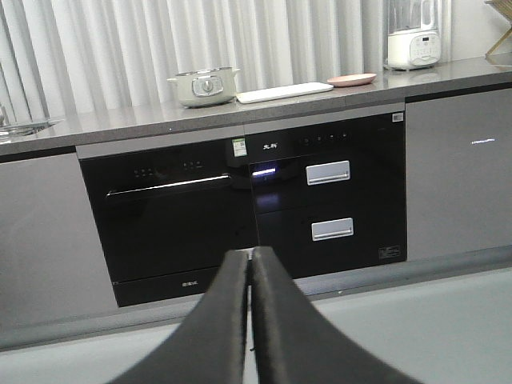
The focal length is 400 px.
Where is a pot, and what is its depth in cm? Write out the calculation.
Pixel: (205, 87)
Edge pixels: (178, 91), (235, 83)
Apparent span = √((235 - 178)² + (91 - 83)²) = 58 px
True span ≈ 25.1 cm
Depth = focal length × true span / apparent span = 400 × 25.1 / 58 = 173.1 cm
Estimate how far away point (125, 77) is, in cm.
211.8
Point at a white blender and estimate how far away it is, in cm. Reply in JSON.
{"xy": [413, 31], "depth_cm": 176.2}
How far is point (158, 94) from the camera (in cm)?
215.8
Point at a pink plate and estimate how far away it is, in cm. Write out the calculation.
Pixel: (349, 80)
Edge pixels: (329, 83), (375, 77)
Apparent span = √((375 - 329)² + (83 - 77)²) = 46 px
True span ≈ 17.6 cm
Depth = focal length × true span / apparent span = 400 × 17.6 / 46 = 153.0 cm
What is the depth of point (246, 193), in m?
1.527
